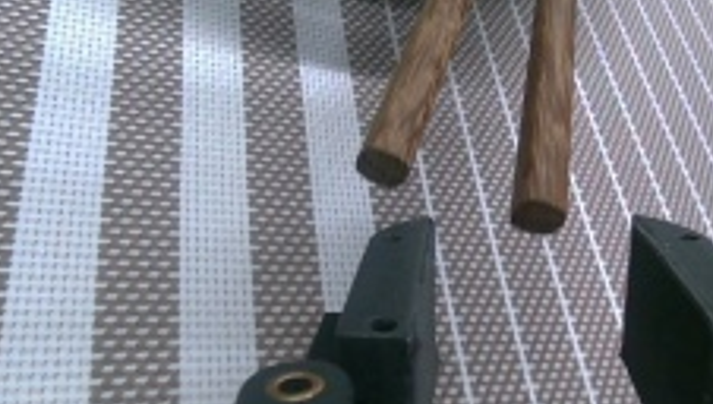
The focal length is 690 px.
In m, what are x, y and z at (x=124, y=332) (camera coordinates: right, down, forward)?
(-0.033, 0.019, 0.105)

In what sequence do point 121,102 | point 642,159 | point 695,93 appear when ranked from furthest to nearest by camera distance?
1. point 695,93
2. point 642,159
3. point 121,102

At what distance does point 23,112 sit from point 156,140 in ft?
0.067

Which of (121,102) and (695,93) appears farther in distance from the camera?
(695,93)

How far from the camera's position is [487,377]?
0.388 feet

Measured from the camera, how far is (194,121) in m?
0.131

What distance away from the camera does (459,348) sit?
120 millimetres

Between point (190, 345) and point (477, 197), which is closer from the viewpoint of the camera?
point (190, 345)

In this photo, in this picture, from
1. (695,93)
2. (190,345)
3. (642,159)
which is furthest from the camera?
(695,93)

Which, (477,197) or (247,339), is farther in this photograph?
(477,197)

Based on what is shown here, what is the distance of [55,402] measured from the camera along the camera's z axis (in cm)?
9.8

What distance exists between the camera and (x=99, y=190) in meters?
0.118

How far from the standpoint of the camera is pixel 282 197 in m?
0.127

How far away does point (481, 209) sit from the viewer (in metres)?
0.140

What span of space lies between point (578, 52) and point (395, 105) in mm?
123

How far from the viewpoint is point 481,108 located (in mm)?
158

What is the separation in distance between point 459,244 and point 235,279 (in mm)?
44

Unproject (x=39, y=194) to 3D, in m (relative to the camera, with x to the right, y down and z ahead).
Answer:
(-0.048, -0.001, 0.114)

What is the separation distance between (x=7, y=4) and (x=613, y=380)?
131 millimetres

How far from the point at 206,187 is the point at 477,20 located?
90 mm

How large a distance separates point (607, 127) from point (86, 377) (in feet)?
0.427

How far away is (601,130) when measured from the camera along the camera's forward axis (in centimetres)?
16.8

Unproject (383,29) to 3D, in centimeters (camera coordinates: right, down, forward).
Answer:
(0.7, -4.0, 16.3)
